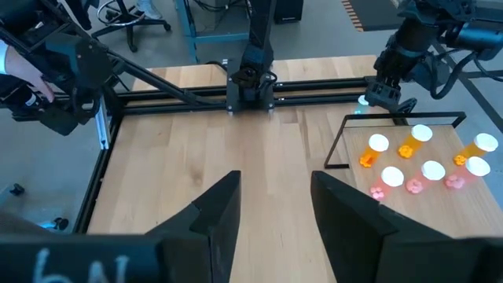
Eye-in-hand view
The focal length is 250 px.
### Report fingertip-to-white cap at column 391, row 175 range. Answer in inches. Number only.
11.6

### Does the TCP fall short of the pink bottle at column 430, row 174 after 20 inches along its heading? Write 1 for yes and 0 for no.
0

### How far laterally do the gripper fingers have to travel to be aligned with the pink bottle at column 430, row 174 in inches?
right 9.1

